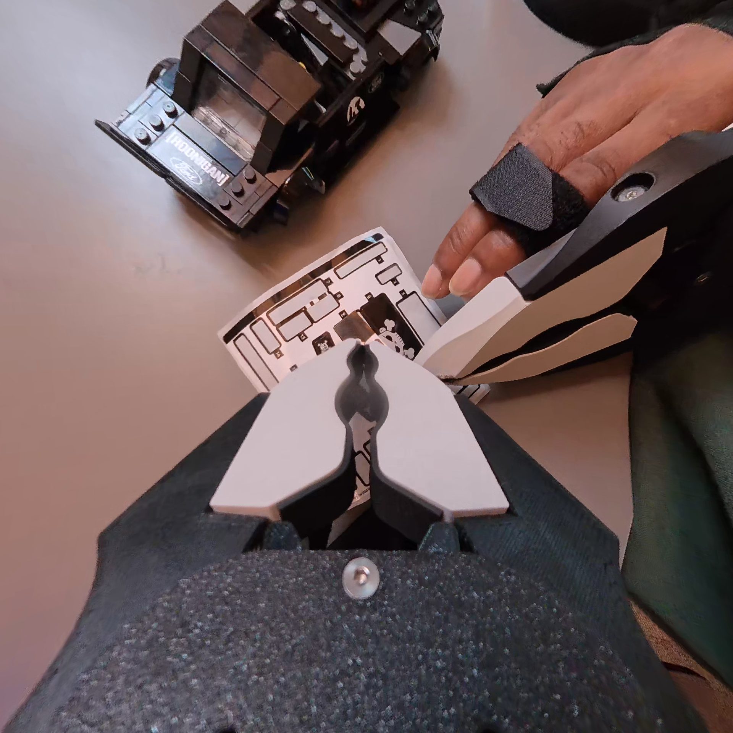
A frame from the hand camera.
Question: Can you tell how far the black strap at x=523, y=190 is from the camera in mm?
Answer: 104

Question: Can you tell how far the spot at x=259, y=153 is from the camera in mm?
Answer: 128

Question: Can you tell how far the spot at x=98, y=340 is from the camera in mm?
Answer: 142

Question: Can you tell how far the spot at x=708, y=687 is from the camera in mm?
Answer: 231

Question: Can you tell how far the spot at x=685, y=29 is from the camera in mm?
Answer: 96

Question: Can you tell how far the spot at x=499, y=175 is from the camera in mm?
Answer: 110

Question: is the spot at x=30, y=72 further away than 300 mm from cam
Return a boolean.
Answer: false

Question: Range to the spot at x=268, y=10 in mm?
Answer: 137

